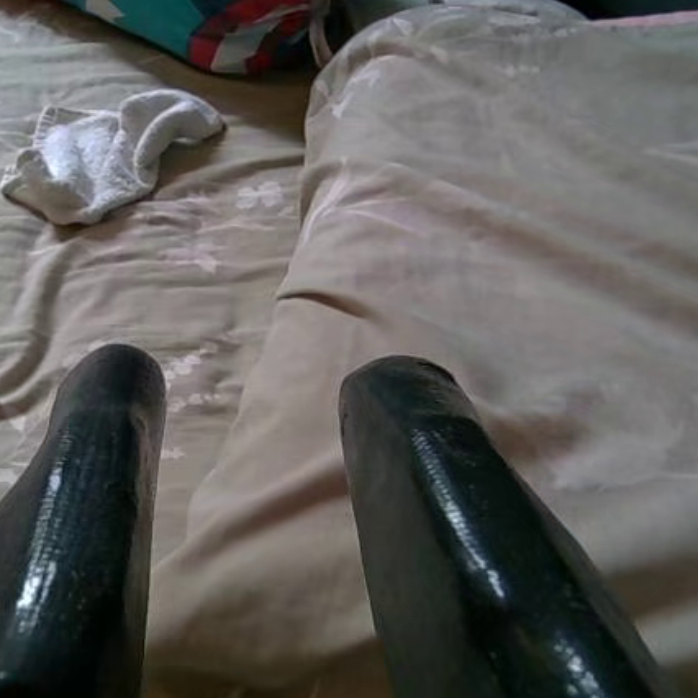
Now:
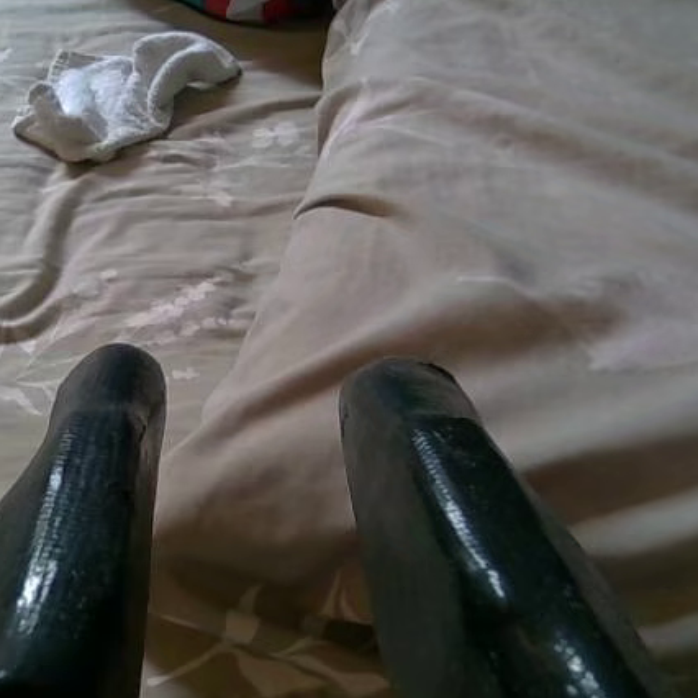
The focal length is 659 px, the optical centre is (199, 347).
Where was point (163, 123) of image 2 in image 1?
[149, 183]
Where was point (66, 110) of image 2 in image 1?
[54, 174]
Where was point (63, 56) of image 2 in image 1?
[50, 112]
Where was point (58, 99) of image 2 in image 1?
[45, 163]
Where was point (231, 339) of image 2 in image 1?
[217, 416]
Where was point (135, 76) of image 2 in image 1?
[121, 134]
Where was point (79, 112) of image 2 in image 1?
[66, 176]
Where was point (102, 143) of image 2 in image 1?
[89, 207]
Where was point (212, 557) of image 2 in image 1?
[197, 673]
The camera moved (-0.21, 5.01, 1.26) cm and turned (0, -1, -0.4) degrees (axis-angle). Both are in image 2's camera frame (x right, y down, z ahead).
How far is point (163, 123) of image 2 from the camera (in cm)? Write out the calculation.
Match in image 1: (149, 183)
Lens distortion: small
Corrected for the turn = (149, 183) rotated by (0, 1, 0.4) degrees = (162, 183)
Parallax in y = 183 - 123 = 60 px
Pixels from centre = 183 - 347 = -164 px
Depth = (focal length × move down - pixels from centre × move ahead) / parallax = (659 × 5.01 - (-164) × 1.26) / 60 = (3301.59 - (-206.64)) / 60 = 3508.23 / 60 = 58.5 cm
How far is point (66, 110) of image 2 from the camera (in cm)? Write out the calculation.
Match in image 1: (54, 174)
Lens distortion: small
Corrected for the turn = (54, 174) rotated by (0, 1, 0.4) degrees = (67, 174)
Parallax in y = 174 - 110 = 64 px
Pixels from centre = 174 - 347 = -173 px
Depth = (focal length × move down - pixels from centre × move ahead) / parallax = (659 × 5.01 - (-173) × 1.26) / 64 = (3301.59 - (-217.98)) / 64 = 3519.57 / 64 = 55.0 cm
